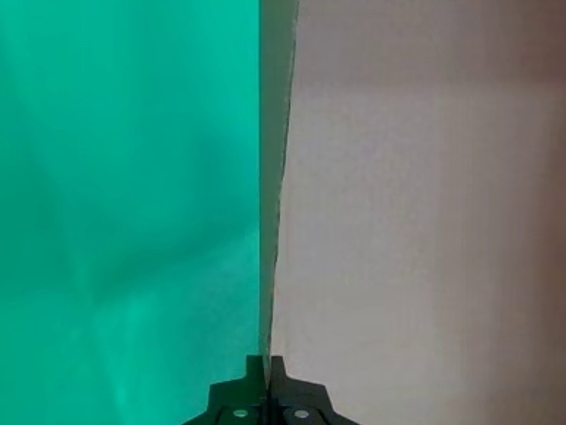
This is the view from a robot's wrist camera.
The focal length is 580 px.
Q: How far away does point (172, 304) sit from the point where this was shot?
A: 0.266 metres
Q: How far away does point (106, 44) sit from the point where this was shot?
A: 0.248 metres
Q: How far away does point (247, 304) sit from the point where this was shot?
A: 0.301 metres
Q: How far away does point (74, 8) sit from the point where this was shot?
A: 0.237 metres
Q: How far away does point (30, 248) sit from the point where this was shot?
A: 0.217 metres
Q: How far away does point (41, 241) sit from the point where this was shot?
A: 0.220 metres
